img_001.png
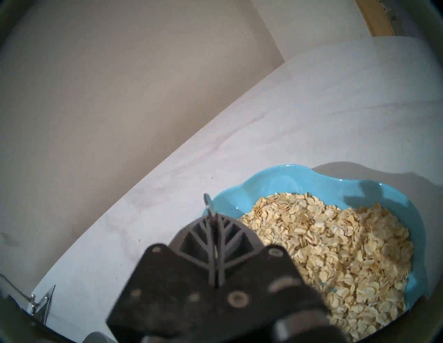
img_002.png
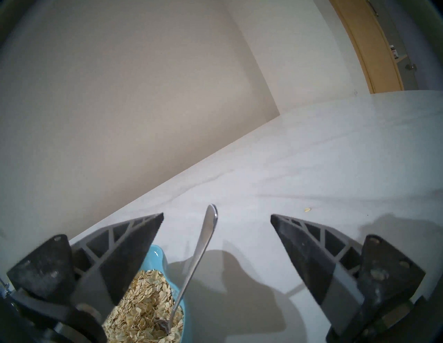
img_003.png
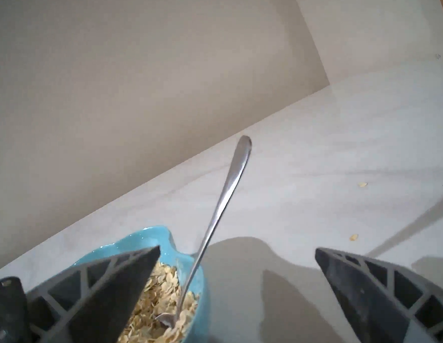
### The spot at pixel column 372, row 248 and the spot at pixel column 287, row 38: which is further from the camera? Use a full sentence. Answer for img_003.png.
Of the spot at pixel column 372, row 248 and the spot at pixel column 287, row 38, the more remote from the camera is the spot at pixel column 287, row 38.

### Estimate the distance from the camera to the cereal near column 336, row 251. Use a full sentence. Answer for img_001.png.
The cereal near column 336, row 251 lies at roughly 125 millimetres from the camera.

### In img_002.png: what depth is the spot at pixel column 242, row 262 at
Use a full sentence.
The distance from the camera to the spot at pixel column 242, row 262 comes out to 186 millimetres.

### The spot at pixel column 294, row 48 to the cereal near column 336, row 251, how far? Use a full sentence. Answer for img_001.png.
The vector from the spot at pixel column 294, row 48 to the cereal near column 336, row 251 has a length of 1138 millimetres.

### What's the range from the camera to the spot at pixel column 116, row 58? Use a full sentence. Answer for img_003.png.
The camera depth at the spot at pixel column 116, row 58 is 891 millimetres.

